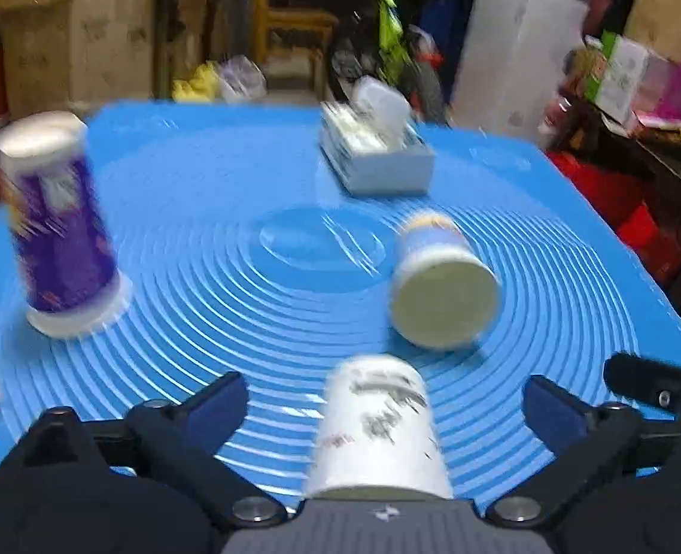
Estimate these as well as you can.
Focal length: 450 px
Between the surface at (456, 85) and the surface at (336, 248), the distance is 1.862 meters.
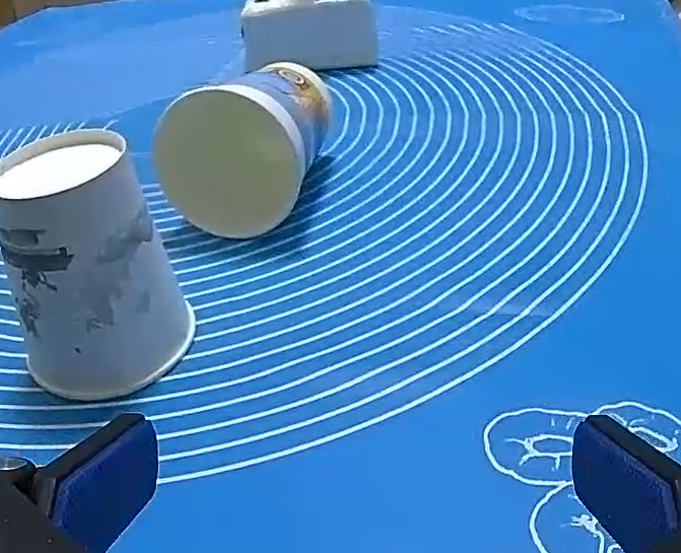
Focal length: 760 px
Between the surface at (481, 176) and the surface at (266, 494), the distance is 0.205 meters.
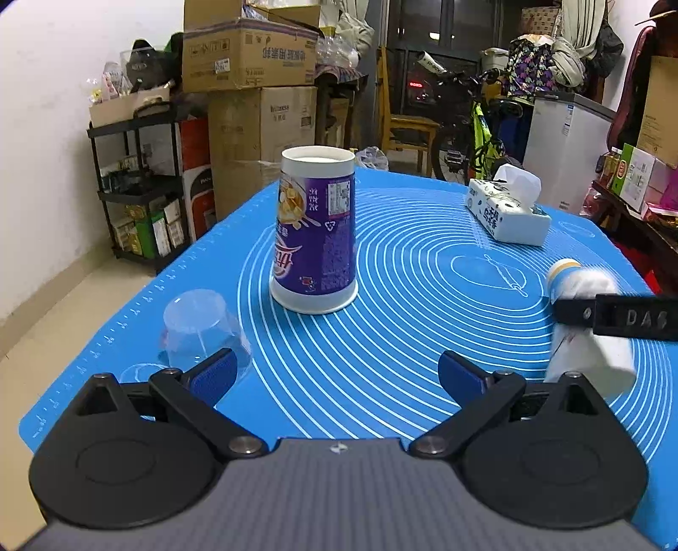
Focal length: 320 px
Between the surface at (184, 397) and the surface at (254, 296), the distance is 0.203 meters.
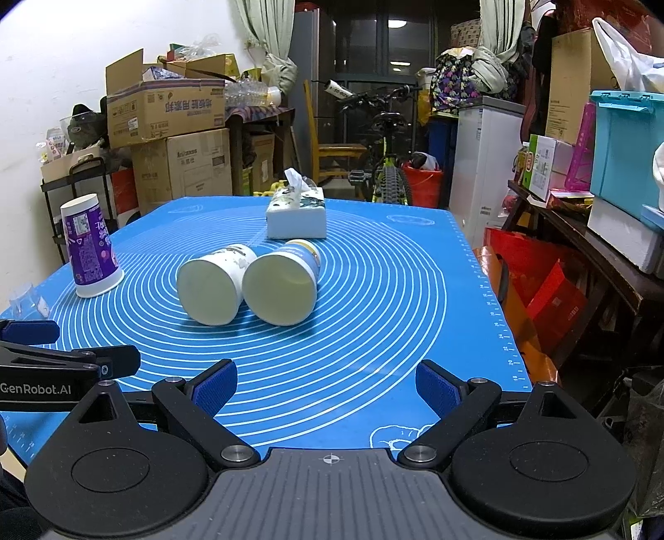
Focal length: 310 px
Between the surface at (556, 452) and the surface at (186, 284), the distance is 0.289 meters.
